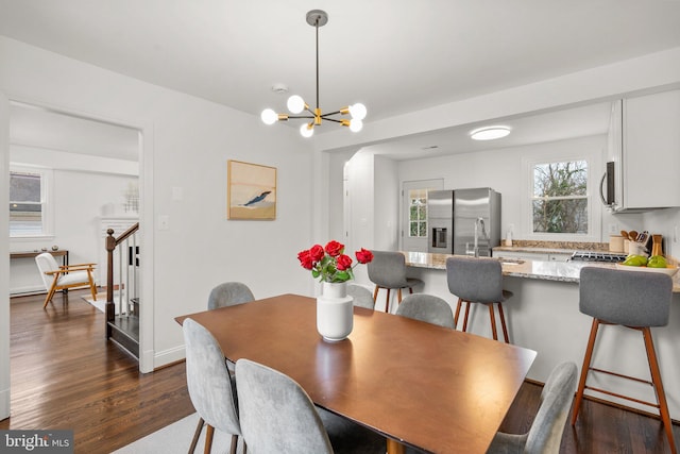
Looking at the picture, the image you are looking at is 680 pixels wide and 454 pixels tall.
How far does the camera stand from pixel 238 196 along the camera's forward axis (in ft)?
11.2

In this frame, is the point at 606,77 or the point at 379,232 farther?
the point at 379,232

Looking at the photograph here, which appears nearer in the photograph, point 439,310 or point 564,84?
point 439,310

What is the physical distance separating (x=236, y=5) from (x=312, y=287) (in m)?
3.12

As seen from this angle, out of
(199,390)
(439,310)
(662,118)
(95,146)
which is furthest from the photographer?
(95,146)

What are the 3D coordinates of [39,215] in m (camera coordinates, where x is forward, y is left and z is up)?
(5.62, 5.03, 0.20)

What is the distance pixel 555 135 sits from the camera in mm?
4398

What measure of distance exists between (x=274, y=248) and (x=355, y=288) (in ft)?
5.47

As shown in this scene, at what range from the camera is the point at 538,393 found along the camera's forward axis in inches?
94.1

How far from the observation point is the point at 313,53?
2.27m

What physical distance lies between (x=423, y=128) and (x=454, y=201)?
6.57 ft

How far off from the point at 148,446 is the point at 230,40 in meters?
2.42

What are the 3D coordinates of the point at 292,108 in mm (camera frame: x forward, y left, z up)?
(1802, 254, 634)

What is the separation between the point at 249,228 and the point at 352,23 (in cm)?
226

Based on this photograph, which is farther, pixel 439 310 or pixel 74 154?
pixel 74 154

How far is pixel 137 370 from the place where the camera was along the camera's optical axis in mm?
2770

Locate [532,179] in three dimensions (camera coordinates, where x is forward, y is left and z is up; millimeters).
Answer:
(4953, -2849, 706)

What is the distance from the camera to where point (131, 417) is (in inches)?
83.0

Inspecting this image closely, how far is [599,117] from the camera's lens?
3.65 m

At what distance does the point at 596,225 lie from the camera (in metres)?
4.51

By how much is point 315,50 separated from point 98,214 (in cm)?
585

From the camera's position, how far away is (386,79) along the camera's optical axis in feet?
8.69

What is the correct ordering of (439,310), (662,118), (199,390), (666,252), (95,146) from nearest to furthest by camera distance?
(199,390) < (439,310) < (662,118) < (666,252) < (95,146)
